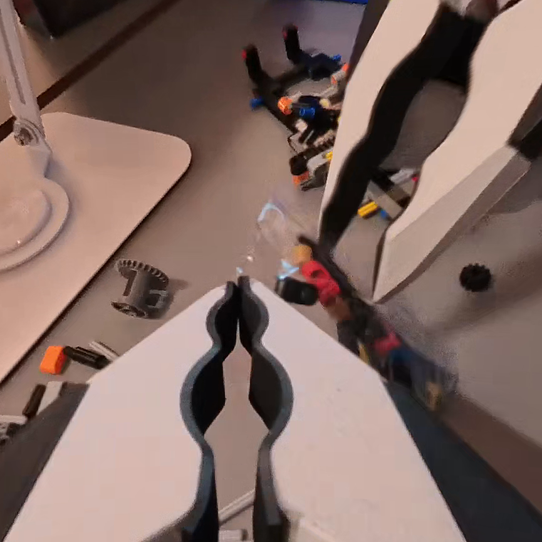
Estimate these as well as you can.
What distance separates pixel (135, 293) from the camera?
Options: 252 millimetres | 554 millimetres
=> 252 millimetres
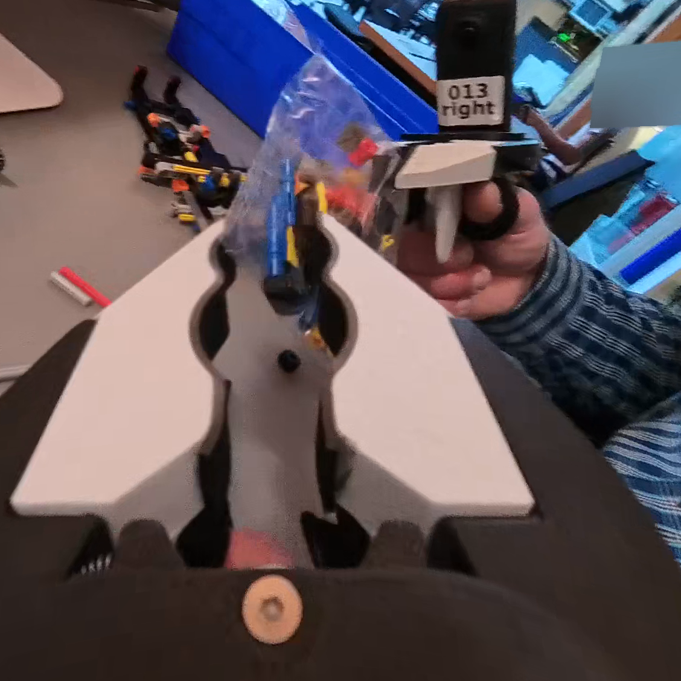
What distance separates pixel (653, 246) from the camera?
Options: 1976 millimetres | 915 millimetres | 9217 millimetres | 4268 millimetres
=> 4268 millimetres
